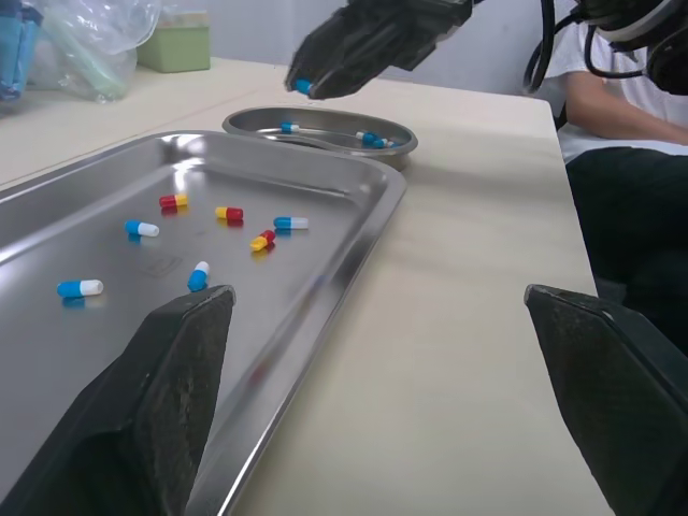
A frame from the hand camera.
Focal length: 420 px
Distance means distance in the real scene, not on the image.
* **Distance (the spot at pixel (161, 211), the spot at pixel (67, 286)):** 93 mm
* **the spot at pixel (80, 240) ↔ the spot at pixel (275, 116) distance:** 248 mm
* **closer to viewer the spot at pixel (80, 240) vs the spot at pixel (169, 340):** The spot at pixel (169, 340)
* **point-to-point distance the spot at pixel (169, 340)–the spot at pixel (290, 170):** 274 mm
* **nearer of the spot at pixel (106, 19) and the spot at pixel (290, 170):** The spot at pixel (290, 170)
* **the spot at pixel (67, 286) distance from lens:** 200 mm
* **the spot at pixel (275, 116) camera distance:** 437 mm
